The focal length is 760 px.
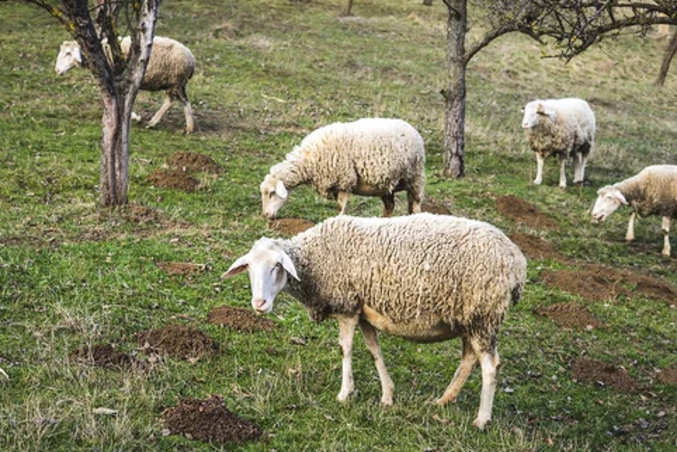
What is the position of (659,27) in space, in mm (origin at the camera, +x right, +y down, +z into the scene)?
(21026, -13018, 49717)

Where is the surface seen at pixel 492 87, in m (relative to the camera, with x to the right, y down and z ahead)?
(6.27, -5.64, 31.00)

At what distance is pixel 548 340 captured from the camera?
11112 mm

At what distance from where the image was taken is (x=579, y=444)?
8.20 m

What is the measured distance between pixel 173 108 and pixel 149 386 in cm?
1442

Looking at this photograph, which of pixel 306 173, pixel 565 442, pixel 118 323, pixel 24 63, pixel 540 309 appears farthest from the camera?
pixel 24 63

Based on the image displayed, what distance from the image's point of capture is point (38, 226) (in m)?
12.7

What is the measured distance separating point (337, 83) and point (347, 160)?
12.5 m

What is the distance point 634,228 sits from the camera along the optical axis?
18098mm

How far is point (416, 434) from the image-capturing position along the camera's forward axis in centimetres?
768

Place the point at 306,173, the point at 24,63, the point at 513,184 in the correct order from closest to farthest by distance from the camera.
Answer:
the point at 306,173 < the point at 513,184 < the point at 24,63

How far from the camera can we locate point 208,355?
902 centimetres

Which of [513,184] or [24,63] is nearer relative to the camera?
[513,184]

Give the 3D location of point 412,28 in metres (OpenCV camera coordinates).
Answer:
(3.66, -9.79, 37.80)

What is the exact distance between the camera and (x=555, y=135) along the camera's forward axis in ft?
65.9

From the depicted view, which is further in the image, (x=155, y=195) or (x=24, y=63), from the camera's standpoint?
(x=24, y=63)

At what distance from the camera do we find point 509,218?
1643 centimetres

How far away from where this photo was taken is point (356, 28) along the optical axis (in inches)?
1406

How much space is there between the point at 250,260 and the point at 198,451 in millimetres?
2120

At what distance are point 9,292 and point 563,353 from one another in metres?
7.64

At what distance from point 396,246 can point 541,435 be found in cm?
257

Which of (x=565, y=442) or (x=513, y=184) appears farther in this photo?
(x=513, y=184)

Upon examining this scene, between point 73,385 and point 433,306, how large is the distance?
12.6 ft
